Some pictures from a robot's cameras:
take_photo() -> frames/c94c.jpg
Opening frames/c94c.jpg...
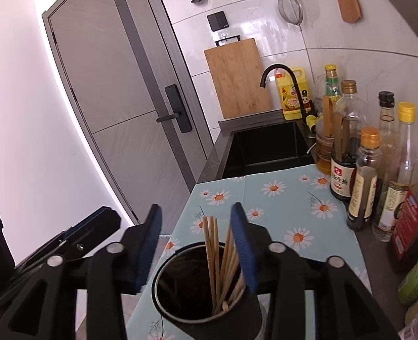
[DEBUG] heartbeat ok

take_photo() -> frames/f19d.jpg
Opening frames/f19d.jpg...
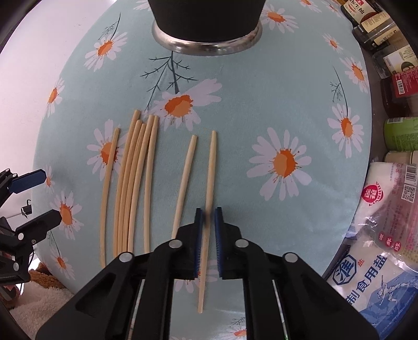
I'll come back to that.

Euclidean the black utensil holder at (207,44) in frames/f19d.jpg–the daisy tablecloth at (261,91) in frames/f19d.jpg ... 7 centimetres
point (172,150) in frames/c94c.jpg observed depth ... 126 centimetres
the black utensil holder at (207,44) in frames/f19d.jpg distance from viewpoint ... 11 centimetres
